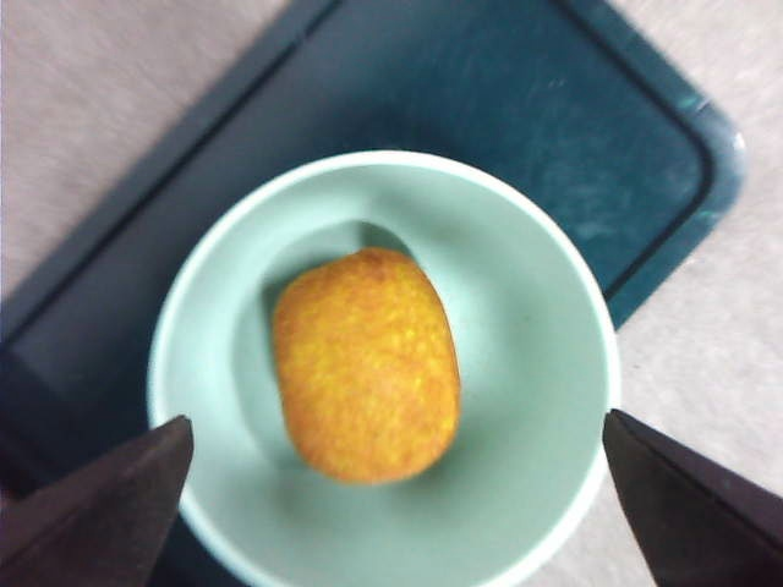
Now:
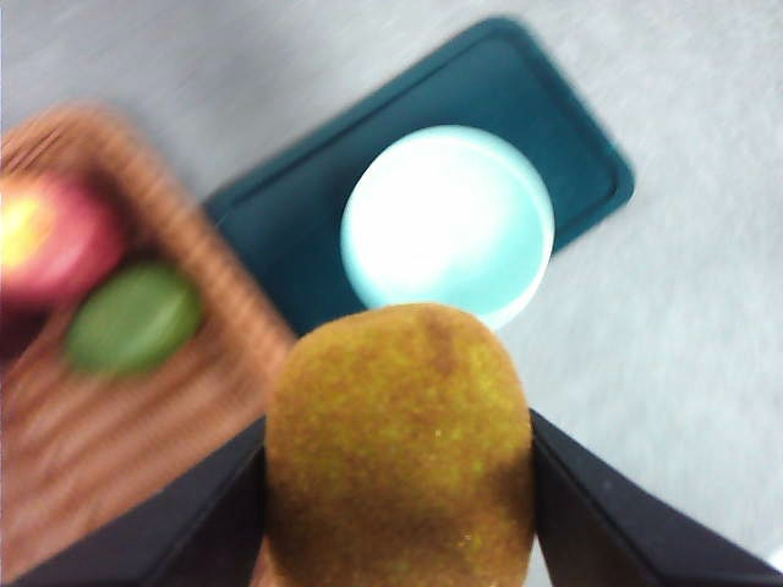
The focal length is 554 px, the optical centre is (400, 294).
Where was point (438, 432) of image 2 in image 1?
moved
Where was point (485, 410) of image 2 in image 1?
moved
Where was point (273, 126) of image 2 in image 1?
[43, 195]
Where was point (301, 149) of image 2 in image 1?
[98, 231]
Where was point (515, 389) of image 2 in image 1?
moved
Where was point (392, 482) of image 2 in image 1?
moved
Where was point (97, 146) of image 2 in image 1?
out of view
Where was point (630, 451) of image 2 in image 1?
out of view
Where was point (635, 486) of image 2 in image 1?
on the gripper
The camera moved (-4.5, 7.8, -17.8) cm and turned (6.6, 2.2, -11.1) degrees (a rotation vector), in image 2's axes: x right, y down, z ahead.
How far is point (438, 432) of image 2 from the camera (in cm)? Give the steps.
Same point in image 1: it moved, so can't triangulate
Depth: about 9.3 cm
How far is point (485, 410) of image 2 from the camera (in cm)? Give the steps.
Same point in image 1: it moved, so can't triangulate
Depth: about 9.7 cm
